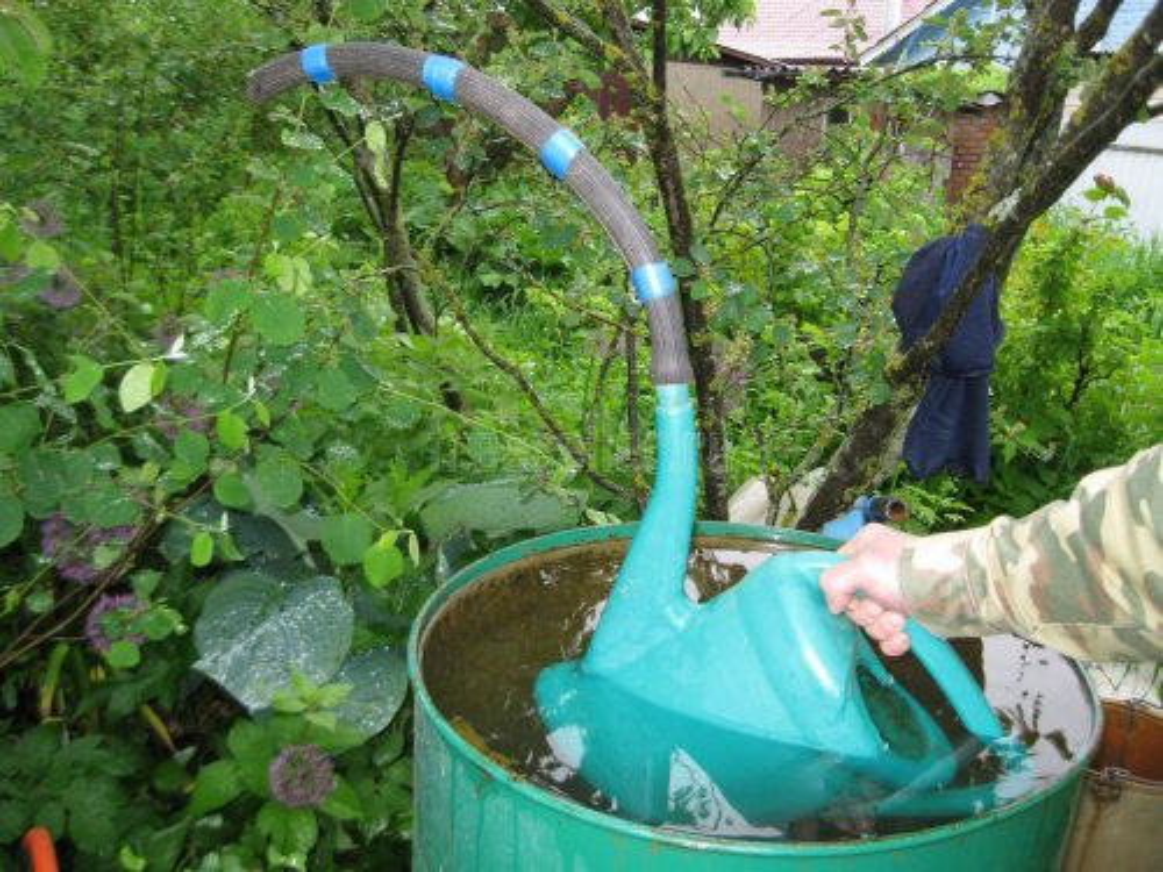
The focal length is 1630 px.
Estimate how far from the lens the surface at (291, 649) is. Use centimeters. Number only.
152.4
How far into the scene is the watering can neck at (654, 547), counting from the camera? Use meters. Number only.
1.329
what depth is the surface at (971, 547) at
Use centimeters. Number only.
114.6
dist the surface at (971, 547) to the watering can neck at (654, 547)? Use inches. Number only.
11.1
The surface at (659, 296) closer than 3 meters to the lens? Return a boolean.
true
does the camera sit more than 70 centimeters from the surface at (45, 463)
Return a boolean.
true
